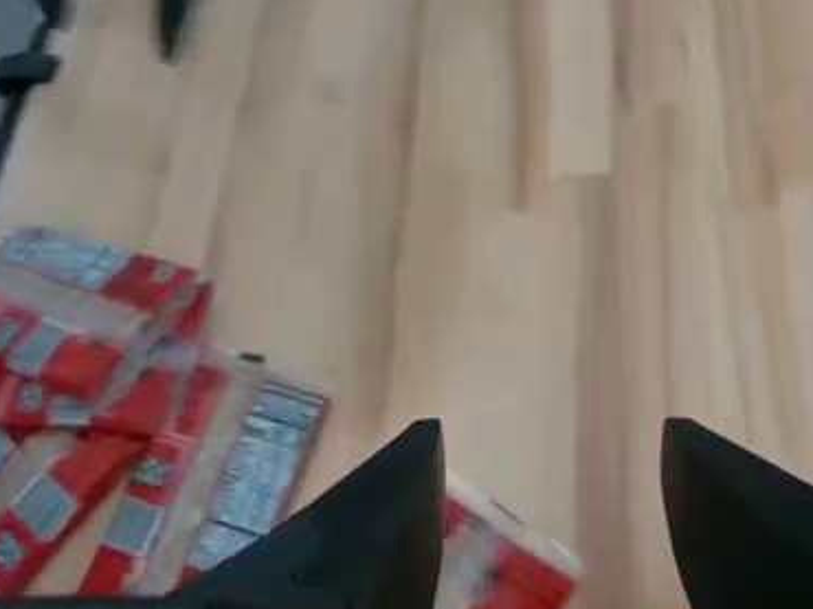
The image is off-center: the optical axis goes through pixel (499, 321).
**Question:** How is the barcode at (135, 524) positioned relative to the gripper's fingertips? Answer with x, y, z in inches, where the camera axes are x right, y down, z forward.
**Answer:** (-8.2, 3.6, 11.3)

